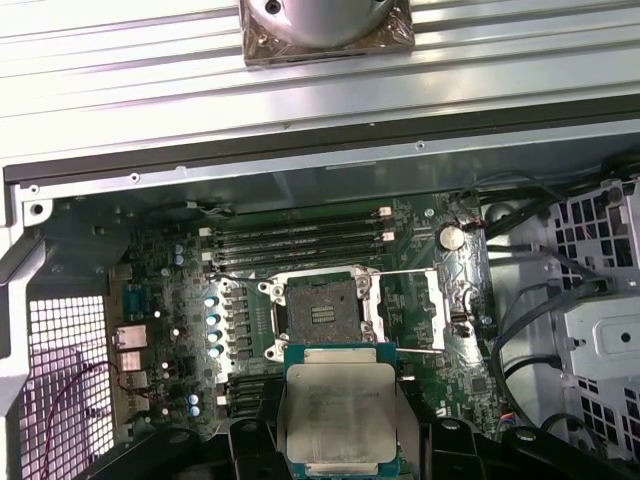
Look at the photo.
**Point to the cpu. Not visible? Then just say "N/A".**
[340, 412]

**If I'm looking through this camera, how far away is the spot at [298, 176]? A rough figure will do. Tell me briefly.**
The camera is 24 cm from the spot at [298, 176].

**From the camera, how far is the spot at [487, 156]? A rough figure will do. Tell me briefly.**
Roughly 21 cm.

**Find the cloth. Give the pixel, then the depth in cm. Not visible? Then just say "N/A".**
N/A

